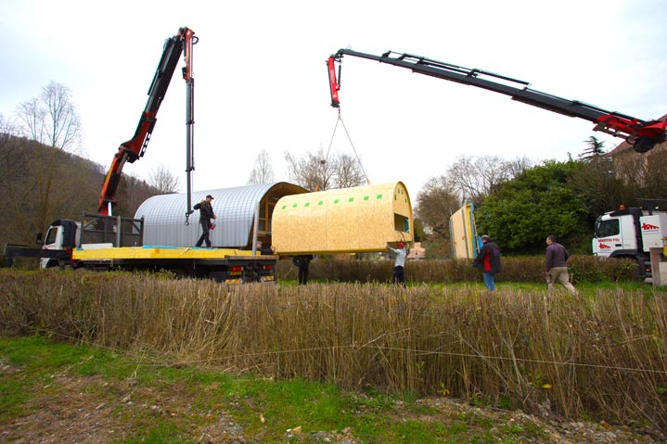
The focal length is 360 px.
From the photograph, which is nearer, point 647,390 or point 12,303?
point 647,390

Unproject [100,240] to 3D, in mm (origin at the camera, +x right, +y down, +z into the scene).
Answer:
(-7580, 604, 11688)

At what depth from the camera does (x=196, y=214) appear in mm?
14031

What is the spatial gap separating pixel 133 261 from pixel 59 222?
4940 mm

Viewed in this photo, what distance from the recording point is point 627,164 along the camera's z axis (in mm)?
19438

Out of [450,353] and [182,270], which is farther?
[182,270]

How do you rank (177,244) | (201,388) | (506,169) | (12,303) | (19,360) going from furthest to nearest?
1. (506,169)
2. (177,244)
3. (12,303)
4. (19,360)
5. (201,388)

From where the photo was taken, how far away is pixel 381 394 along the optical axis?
11.6 feet

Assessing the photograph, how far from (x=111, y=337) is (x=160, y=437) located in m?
3.04

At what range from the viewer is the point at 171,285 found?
203 inches

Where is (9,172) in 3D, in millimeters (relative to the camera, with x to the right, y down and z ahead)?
(-20275, -3079, 22484)

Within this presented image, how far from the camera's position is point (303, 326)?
13.3ft

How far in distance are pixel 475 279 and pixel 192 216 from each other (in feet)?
36.3

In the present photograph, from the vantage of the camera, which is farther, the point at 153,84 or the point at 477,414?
the point at 153,84

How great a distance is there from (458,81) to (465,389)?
10.2 metres

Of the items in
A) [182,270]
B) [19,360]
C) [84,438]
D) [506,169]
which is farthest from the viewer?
[506,169]

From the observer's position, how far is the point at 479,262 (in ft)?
31.2

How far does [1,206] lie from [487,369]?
88.8ft

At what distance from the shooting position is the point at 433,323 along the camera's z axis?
11.9ft

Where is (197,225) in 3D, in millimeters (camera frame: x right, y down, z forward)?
(-5353, 146, 14094)

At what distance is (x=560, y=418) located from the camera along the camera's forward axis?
3074mm

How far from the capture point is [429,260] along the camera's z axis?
14.5m

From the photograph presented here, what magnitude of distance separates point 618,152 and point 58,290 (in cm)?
2718
